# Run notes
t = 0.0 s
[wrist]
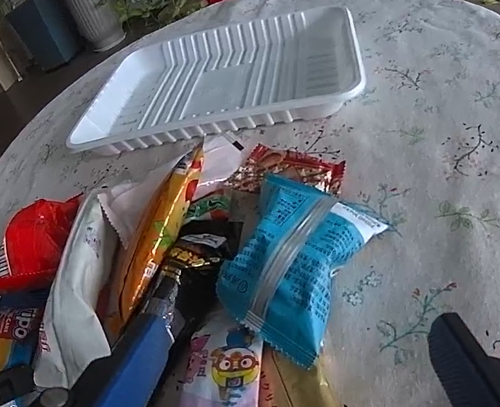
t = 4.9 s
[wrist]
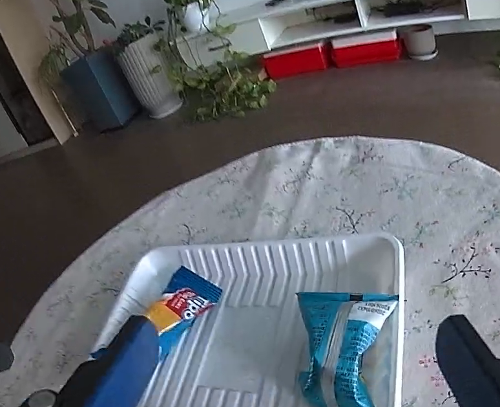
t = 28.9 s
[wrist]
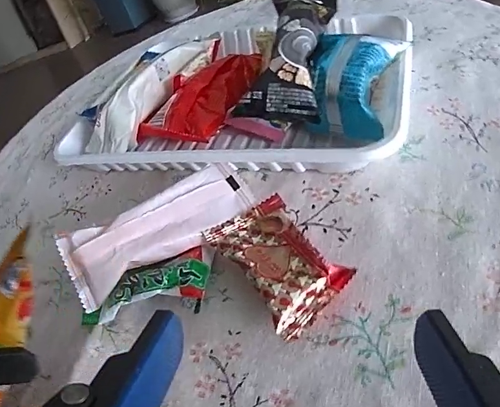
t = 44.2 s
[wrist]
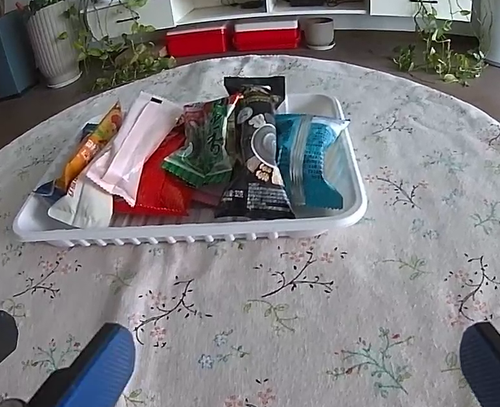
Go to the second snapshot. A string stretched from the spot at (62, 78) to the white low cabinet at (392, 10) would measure 207.1 cm.
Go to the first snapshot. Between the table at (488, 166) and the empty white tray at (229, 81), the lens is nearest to the table.
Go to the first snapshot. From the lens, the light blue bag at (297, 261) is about 17.2 cm away.
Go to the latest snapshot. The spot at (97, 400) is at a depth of 8.5 cm.
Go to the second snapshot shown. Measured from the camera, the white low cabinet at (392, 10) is 170.1 cm away.
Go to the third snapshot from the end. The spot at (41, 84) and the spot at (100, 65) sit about 82.0 cm from each other.
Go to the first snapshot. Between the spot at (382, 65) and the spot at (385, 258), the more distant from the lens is the spot at (382, 65).
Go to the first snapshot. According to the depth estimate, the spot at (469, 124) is 25.4 cm from the camera.
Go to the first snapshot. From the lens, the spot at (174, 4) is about 194.0 cm away.
